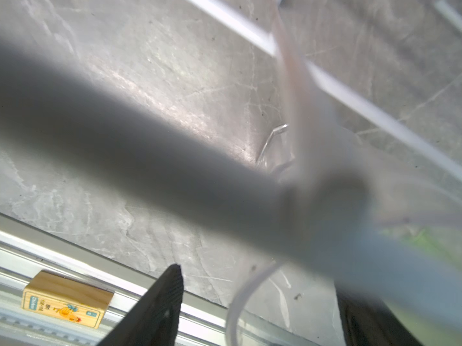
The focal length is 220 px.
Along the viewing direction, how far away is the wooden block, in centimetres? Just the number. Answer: 17.2
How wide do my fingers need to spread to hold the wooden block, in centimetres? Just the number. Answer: 3.1
